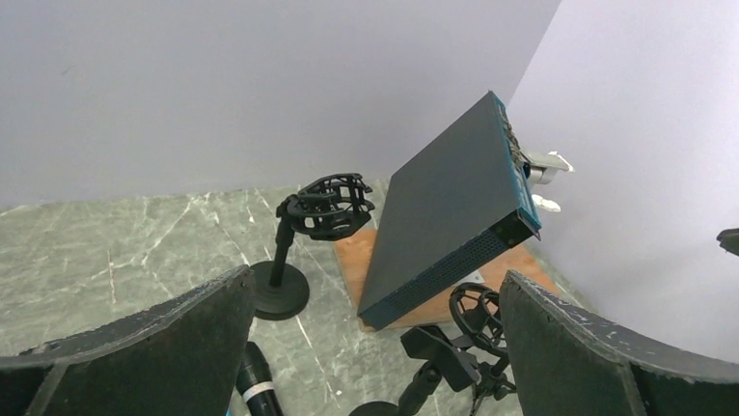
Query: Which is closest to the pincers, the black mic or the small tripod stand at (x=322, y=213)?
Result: the small tripod stand
